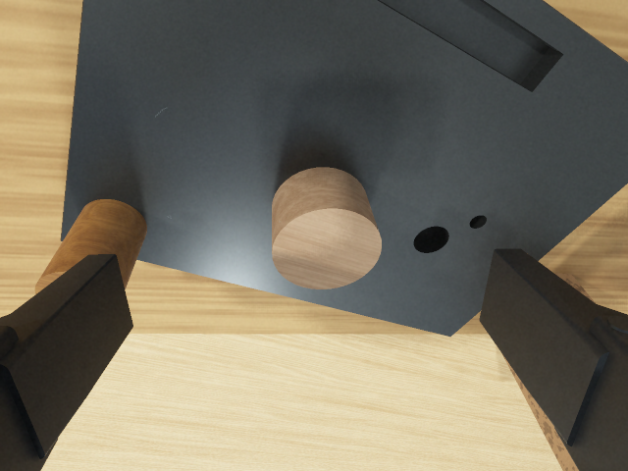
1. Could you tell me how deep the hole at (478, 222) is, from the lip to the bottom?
Approximately 0.6 centimeters.
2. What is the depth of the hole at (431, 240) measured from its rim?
Approximately 1.0 centimeters.
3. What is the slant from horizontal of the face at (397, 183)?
Approximately 0°.
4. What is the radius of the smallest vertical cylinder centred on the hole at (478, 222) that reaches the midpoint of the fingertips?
Approximately 9.0 centimeters.
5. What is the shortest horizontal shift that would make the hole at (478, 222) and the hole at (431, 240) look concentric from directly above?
Approximately 2.3 centimeters.
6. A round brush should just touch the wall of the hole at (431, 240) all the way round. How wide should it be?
Approximately 1.7 centimeters.
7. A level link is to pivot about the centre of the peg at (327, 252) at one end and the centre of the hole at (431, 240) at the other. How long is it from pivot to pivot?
Approximately 5.8 centimeters.
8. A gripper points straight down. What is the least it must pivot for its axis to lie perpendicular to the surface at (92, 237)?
Approximately 90°.
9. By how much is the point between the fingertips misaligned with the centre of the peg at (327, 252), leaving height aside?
Approximately 2.1 centimeters.
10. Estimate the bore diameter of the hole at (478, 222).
Approximately 0.8 centimeters.
